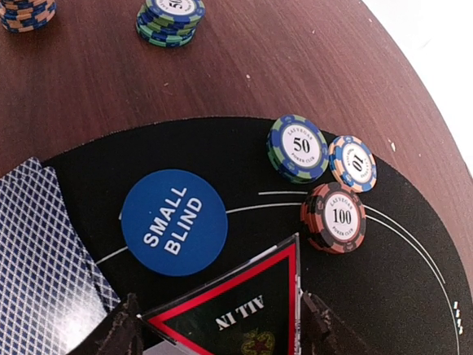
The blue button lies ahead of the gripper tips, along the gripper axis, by 1.3 inches.
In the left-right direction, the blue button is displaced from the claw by 0.8 inches to the left.
